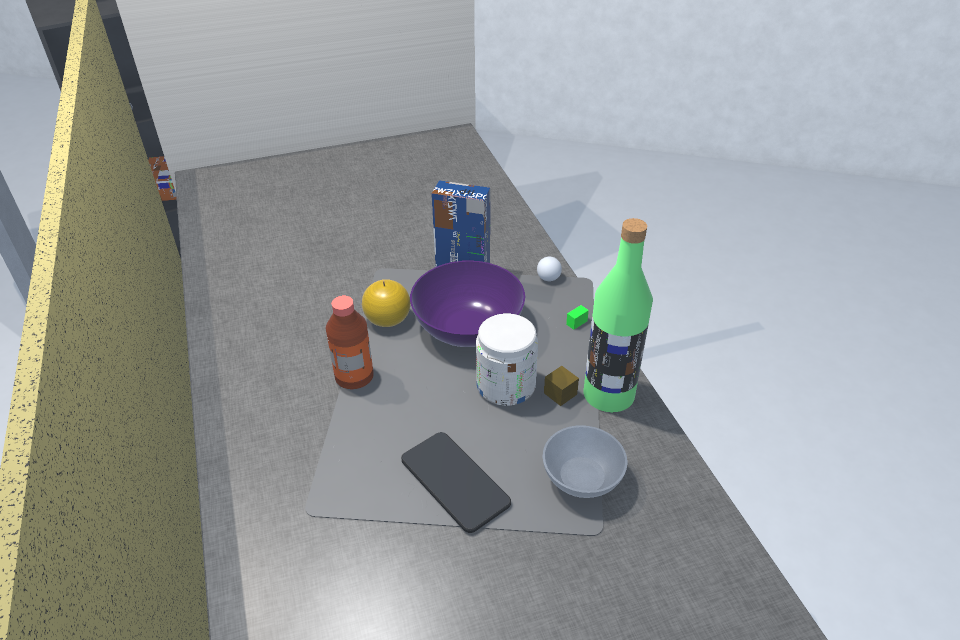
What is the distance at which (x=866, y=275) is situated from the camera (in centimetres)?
282.0

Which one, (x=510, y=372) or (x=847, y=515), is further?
(x=847, y=515)

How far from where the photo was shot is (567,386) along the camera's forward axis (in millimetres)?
1111

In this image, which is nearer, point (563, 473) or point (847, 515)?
point (563, 473)

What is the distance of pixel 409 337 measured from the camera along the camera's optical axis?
1.241m

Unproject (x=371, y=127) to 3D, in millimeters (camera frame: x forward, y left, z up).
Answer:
(1714, 241, 427)

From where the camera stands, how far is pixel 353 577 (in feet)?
3.043

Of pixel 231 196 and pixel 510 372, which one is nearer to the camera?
pixel 510 372

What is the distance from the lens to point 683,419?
2310 millimetres

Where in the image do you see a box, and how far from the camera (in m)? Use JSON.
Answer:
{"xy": [461, 222], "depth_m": 1.245}

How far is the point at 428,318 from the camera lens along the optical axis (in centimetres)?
124.6

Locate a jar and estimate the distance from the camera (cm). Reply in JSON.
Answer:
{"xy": [506, 359], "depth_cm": 106.6}

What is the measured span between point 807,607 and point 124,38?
6.894ft

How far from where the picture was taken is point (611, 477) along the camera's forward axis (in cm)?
101.9

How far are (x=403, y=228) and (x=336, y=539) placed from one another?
2.219 ft

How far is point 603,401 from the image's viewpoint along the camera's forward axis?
3.636 feet

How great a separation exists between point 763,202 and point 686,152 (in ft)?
1.514

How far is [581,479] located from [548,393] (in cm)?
15.6

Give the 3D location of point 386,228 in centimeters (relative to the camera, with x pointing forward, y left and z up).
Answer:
(147.2, 17.8, 17.4)
